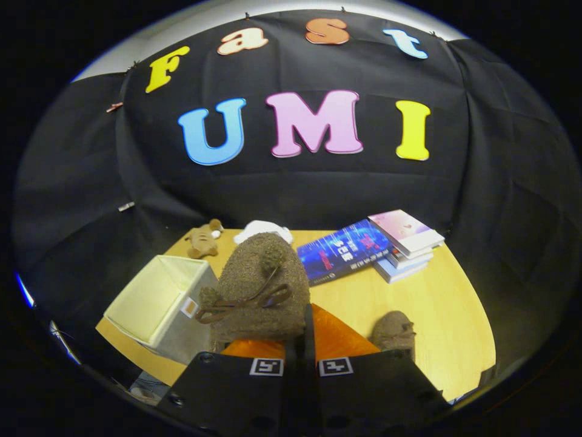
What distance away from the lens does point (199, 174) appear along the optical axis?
0.883 m

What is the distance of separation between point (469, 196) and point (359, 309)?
82.7 centimetres

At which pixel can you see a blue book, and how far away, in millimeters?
(343, 252), 558 millimeters

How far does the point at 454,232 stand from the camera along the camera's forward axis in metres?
0.805

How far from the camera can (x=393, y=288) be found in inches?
18.42

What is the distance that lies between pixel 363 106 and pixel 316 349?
0.843m

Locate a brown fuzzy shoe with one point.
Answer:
(258, 291)

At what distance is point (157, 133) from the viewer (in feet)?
2.580

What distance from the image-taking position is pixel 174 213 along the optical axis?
3.387 feet

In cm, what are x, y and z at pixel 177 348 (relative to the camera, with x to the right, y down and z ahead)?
(-22.5, 27.9, 25.3)

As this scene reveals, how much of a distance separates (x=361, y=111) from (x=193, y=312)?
900 millimetres

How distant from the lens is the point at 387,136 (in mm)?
675

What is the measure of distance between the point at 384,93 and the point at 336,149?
14.18 inches

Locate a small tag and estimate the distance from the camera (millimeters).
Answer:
[189, 307], 324 millimeters

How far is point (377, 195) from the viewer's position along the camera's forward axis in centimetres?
81.1

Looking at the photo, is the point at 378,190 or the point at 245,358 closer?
the point at 245,358

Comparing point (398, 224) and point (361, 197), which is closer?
point (398, 224)

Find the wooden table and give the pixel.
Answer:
[443,328]

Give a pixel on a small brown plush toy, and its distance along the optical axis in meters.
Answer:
(205, 238), 0.750 meters

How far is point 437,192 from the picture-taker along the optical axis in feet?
2.477

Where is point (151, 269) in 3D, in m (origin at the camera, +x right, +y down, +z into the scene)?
(-0.391, 0.156, 0.436)
